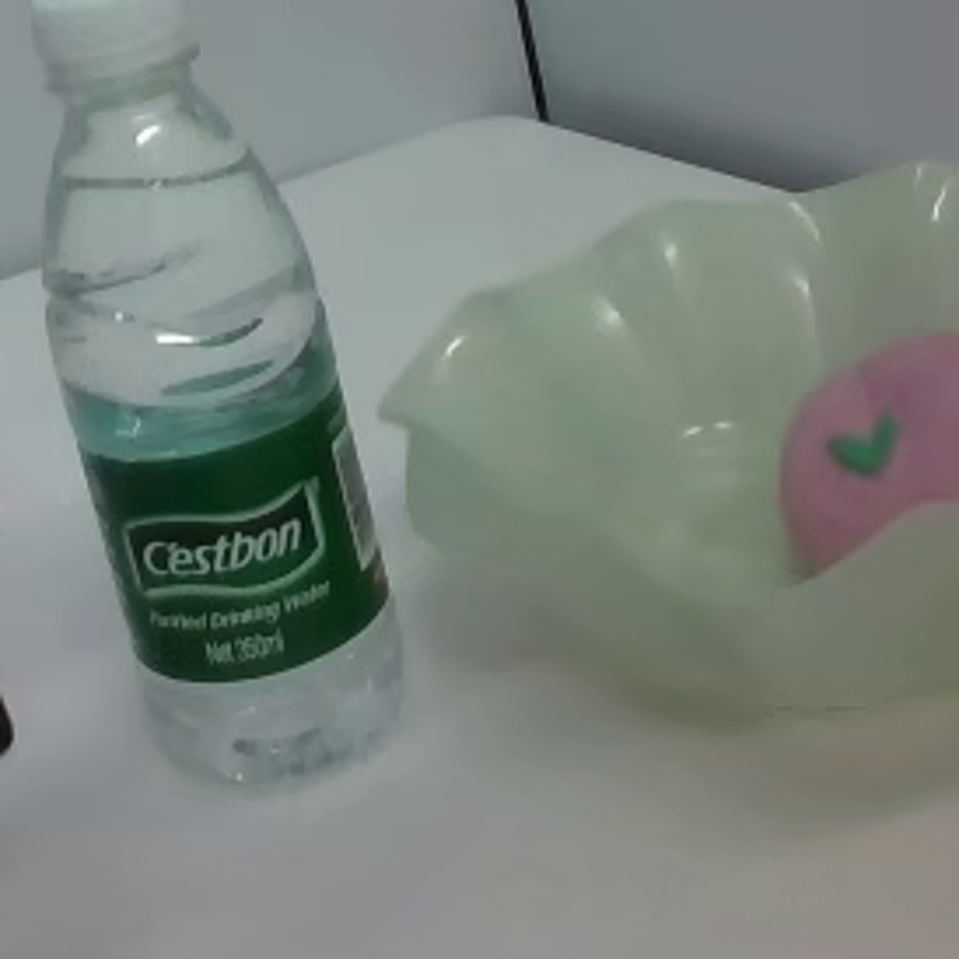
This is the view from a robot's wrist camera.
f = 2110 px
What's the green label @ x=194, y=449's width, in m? Approx. 0.056 m.
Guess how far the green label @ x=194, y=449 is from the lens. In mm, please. Approx. 440 mm.
